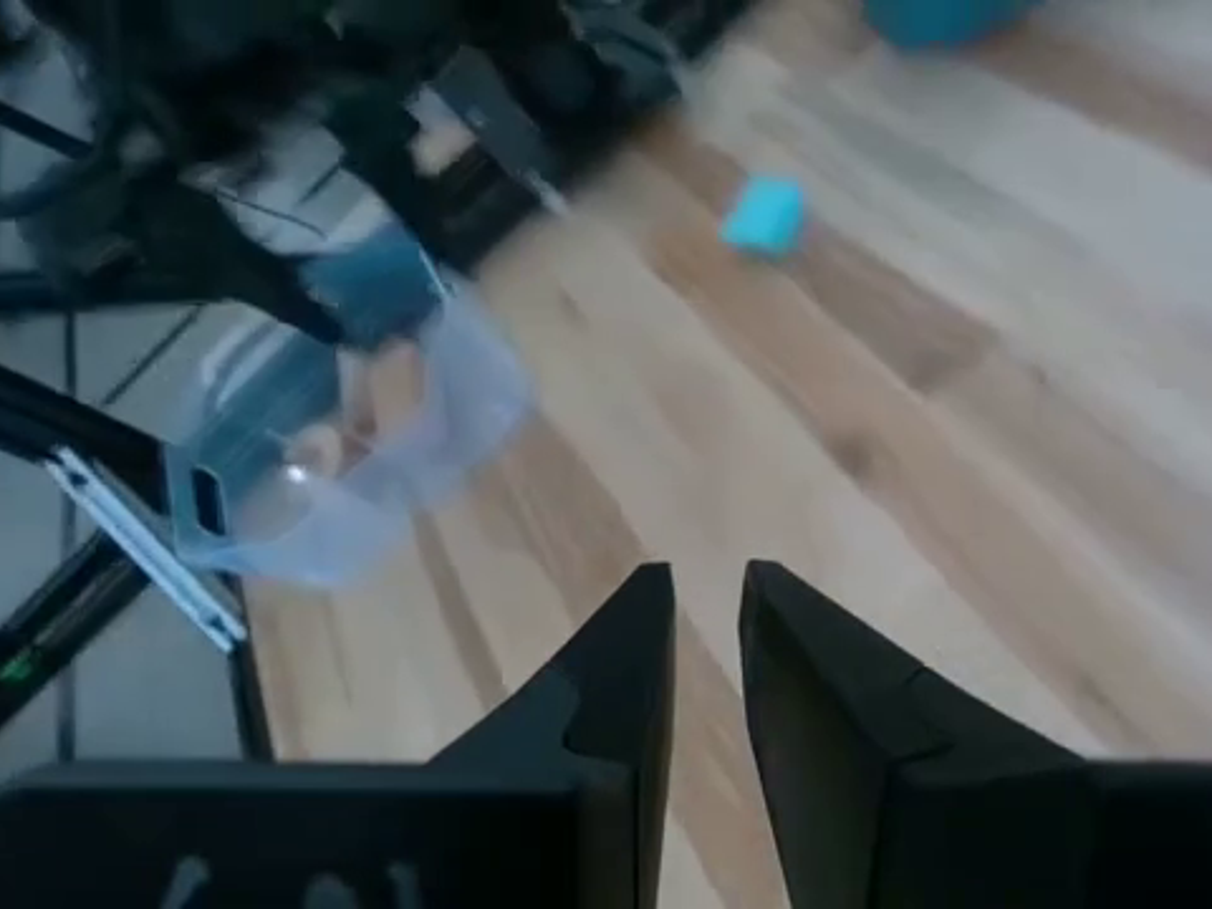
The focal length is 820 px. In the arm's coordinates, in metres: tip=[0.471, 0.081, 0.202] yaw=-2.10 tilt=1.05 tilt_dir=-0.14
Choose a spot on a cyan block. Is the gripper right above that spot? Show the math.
Cyan block: at (763, 218)
Where the gripper would land: (1028, 822)
Gap right in the picture ≈ -0.047 m
Gap up in the picture ≈ 0.267 m
Picture right, in the arm's axes = (cos(yaw), sin(yaw)) = (cos(-2.10), sin(-2.10)) = (-0.505, -0.863)
Picture up, in the arm's axes = (-sin(yaw), cos(yaw)) = (0.863, -0.505)
Move = gap right * picture right + gap up * picture up = -0.047 * (-0.505, -0.863) + 0.267 * (0.863, -0.505) = (0.254, -0.094) m
Goal = tip + move = (0.471, 0.081) + (0.254, -0.094) = (0.725, -0.013) m
Distance to move = sqrt(0.254^2 + (-0.094)^2) = 0.271 m
Lined up (within 0.02 m)? 0.271 >= 0.02, so no
